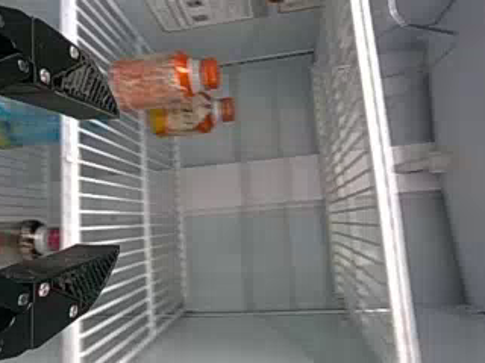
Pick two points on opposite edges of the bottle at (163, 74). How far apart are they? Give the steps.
Actual size ≈ 5.5 cm
Edge pixels: (161, 55), (168, 103)
Size in pixels = √((168 - 161)² + (103 - 55)²) = 49 px
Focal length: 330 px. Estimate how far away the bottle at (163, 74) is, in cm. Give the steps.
Distance = focal length · actual size / size in pixels = 330 · 5.5 / 49 = 37.0 cm
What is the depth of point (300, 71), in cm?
64.1
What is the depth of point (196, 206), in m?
0.64
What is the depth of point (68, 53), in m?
0.14
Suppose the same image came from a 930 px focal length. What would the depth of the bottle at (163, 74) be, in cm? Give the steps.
Distance = focal length · actual size / size in pixels = 930 · 5.5 / 49 = 104.4 cm
